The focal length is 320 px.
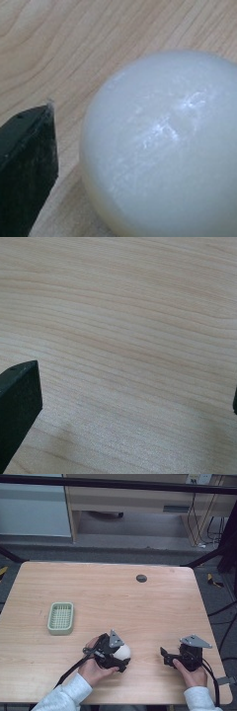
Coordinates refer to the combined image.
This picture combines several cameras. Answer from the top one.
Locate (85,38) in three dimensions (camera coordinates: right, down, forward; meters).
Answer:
(-0.015, -0.038, 0.152)

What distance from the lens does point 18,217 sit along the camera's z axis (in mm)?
75

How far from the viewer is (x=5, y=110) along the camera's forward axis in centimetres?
13.9

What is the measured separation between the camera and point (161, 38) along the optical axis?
14.9cm

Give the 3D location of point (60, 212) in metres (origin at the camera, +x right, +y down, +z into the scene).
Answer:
(-0.021, 0.035, 0.121)

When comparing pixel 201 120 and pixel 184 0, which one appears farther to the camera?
pixel 184 0

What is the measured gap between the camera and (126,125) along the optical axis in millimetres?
94

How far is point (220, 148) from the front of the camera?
0.088 metres

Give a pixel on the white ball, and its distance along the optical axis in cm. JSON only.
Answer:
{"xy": [186, 152], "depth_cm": 8.9}

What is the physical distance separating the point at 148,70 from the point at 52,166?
0.137 feet

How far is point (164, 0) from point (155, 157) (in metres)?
0.100

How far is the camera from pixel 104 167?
91 mm

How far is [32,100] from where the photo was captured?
5.52 inches

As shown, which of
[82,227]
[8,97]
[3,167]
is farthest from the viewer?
[8,97]

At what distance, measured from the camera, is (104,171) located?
91 millimetres

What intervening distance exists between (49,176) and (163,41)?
8.7 cm

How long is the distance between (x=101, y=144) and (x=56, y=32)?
0.267 ft

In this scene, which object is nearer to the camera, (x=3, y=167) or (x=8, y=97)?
(x=3, y=167)
